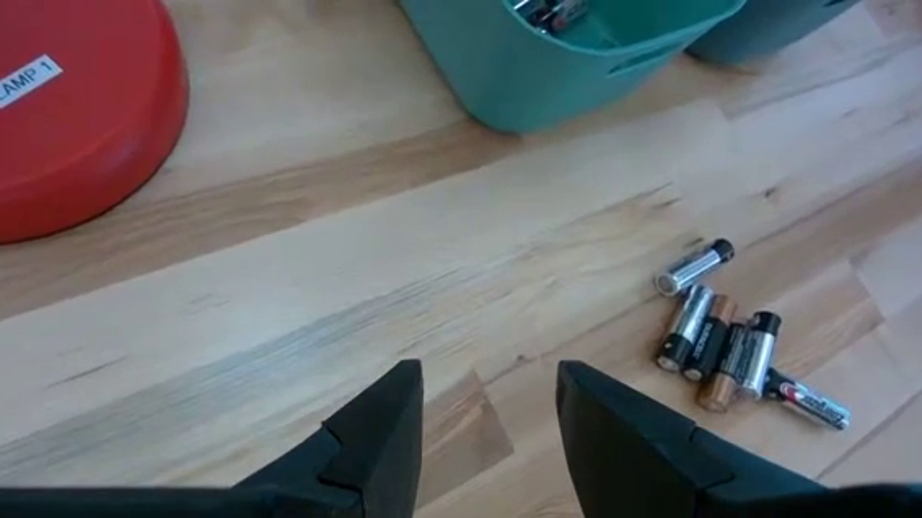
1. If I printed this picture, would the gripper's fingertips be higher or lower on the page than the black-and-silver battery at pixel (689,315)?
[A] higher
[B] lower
[B] lower
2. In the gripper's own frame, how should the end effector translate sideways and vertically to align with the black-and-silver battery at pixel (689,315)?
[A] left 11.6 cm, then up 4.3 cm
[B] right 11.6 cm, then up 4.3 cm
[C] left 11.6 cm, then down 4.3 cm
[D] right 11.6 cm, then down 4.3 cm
[D] right 11.6 cm, then down 4.3 cm
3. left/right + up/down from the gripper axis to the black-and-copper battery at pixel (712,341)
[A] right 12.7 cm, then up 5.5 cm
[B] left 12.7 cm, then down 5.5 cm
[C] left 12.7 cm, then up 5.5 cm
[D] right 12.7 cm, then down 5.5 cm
[D] right 12.7 cm, then down 5.5 cm
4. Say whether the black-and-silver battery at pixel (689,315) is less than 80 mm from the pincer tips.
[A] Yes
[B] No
[B] No
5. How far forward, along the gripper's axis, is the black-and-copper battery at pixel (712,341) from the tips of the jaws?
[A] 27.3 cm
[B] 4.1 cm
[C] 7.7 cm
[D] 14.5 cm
[D] 14.5 cm
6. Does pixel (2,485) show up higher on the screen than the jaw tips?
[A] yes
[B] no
[B] no
